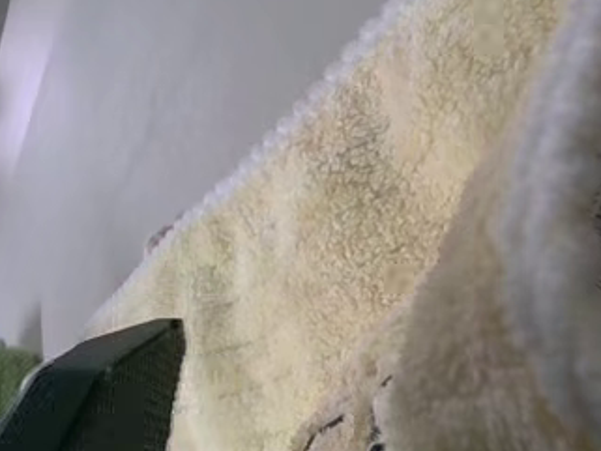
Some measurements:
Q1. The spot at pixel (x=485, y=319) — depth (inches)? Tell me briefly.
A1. About 2.6 inches from the camera.

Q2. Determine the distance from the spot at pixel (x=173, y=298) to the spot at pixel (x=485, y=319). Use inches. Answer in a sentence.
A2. It comes to 5.8 inches.

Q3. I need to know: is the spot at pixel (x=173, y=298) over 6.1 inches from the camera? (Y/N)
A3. Y

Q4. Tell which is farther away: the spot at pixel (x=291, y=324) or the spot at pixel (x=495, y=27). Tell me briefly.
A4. The spot at pixel (x=291, y=324), by depth.

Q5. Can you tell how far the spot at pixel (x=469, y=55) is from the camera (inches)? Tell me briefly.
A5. Roughly 4.2 inches from the viewpoint.

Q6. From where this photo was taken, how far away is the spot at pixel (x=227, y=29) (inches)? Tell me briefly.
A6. Around 9.2 inches.

